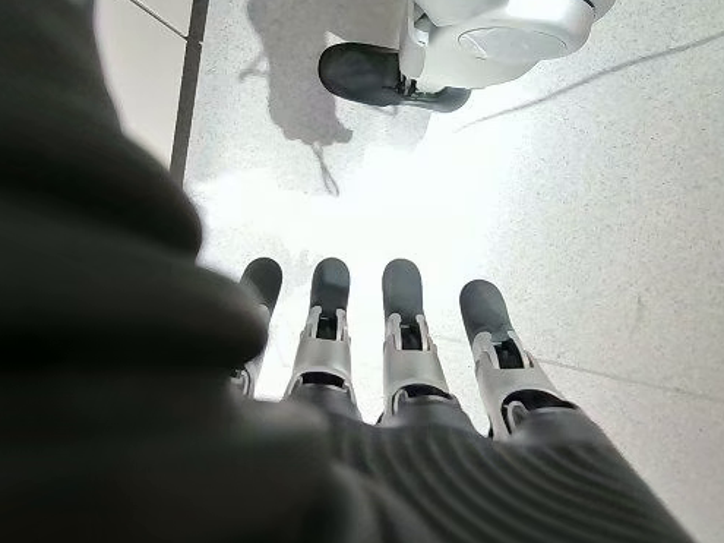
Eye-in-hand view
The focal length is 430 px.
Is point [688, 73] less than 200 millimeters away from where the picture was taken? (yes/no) no
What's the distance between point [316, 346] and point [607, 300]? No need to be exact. 559 millimeters
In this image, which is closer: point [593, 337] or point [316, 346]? point [316, 346]
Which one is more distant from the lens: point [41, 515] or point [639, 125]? point [639, 125]
